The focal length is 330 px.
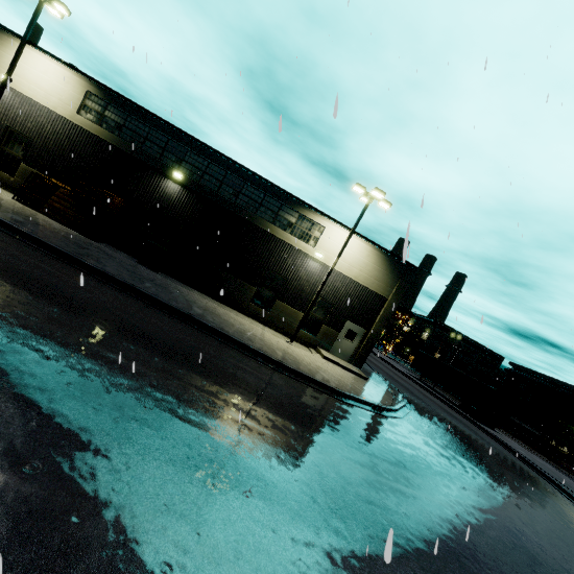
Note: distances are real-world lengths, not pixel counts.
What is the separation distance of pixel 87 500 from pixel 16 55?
22521 mm

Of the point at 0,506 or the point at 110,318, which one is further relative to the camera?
the point at 110,318

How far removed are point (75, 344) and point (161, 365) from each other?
6.19 feet

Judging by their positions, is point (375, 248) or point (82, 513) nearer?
point (82, 513)

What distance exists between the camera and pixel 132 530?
3.40 meters

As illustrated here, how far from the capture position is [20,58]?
18499 millimetres

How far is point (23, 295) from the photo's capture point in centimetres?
730

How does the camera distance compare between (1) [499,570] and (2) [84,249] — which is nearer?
(1) [499,570]

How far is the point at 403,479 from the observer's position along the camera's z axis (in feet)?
30.1

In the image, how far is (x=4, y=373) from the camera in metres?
4.61

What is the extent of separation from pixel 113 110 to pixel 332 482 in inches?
873

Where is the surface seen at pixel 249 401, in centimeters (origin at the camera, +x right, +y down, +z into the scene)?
(-97, 299, 853)

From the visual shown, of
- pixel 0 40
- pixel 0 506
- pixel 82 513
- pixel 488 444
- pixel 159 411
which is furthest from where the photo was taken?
pixel 488 444

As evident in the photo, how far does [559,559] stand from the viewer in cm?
970

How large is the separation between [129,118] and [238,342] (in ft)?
51.6

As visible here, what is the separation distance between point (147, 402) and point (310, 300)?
16432mm

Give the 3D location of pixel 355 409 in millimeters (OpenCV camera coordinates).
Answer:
(2796, 5094, 13754)

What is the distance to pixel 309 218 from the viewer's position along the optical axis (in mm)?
21405

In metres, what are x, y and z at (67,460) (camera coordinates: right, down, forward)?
(-2.63, 2.09, 3.78)

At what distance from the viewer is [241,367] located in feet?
35.4

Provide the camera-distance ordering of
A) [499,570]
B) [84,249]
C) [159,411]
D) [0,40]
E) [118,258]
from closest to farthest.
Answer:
[159,411] → [499,570] → [84,249] → [118,258] → [0,40]

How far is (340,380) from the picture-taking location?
54.4 ft

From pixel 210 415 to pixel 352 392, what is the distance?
389 inches
